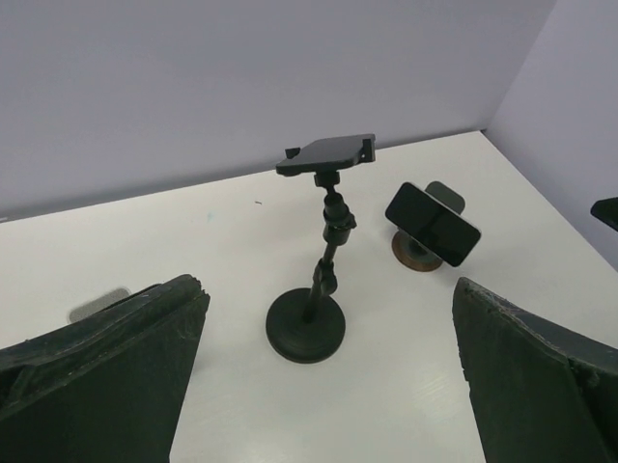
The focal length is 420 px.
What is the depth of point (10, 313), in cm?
53.5
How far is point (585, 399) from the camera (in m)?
0.065
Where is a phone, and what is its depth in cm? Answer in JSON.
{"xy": [423, 217], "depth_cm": 64.9}
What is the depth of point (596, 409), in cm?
6.3
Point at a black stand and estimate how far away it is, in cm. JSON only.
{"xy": [304, 318], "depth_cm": 57.6}
